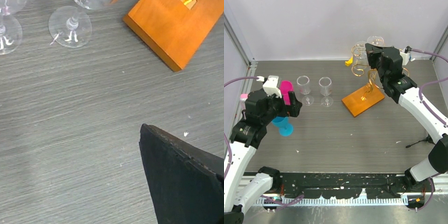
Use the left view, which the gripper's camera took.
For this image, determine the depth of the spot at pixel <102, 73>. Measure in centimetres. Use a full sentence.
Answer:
The estimated depth of the spot at pixel <102, 73> from the camera is 44.8 cm.
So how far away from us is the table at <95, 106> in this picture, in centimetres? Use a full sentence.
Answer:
In this image, the depth of the table at <95, 106> is roughly 43.3 cm.
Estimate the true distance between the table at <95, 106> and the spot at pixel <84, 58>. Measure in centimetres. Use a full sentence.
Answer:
Measured in 3D, the distance from the table at <95, 106> to the spot at pixel <84, 58> is 7.4 cm.
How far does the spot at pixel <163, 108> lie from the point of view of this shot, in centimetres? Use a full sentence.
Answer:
From the lens, the spot at pixel <163, 108> is about 47.4 cm away.
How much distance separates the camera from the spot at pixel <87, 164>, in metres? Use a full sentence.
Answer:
The spot at pixel <87, 164> lies at roughly 0.412 m from the camera.
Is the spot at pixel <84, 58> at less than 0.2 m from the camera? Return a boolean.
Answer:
False
